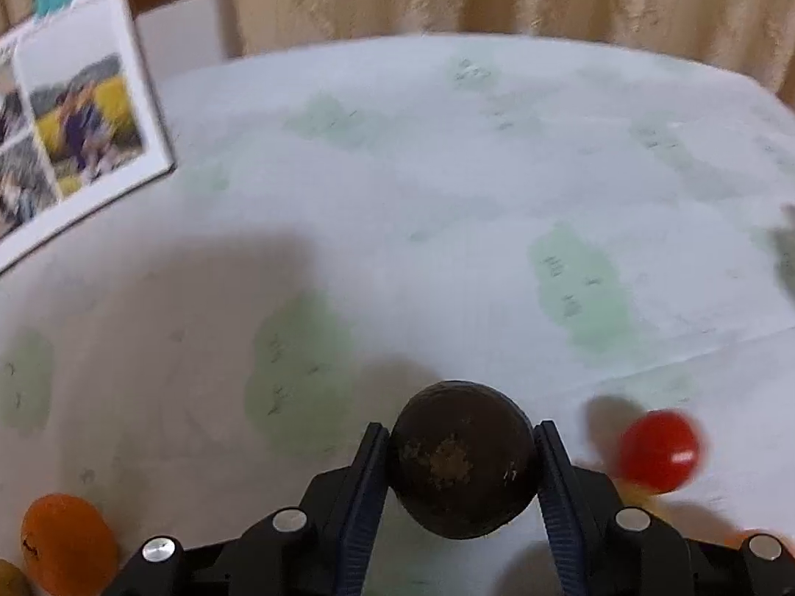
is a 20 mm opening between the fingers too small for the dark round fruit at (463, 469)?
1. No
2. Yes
2.
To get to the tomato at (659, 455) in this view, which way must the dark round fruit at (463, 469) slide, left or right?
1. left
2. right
2.
